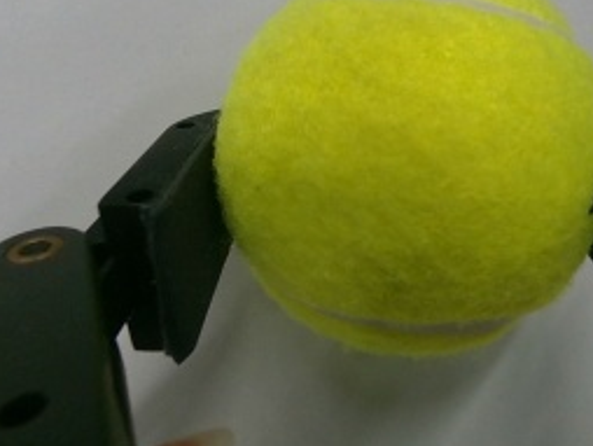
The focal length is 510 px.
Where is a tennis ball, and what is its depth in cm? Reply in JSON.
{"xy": [416, 134], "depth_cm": 6.9}
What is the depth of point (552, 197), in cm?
7.4
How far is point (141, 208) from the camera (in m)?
0.072
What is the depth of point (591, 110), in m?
0.080
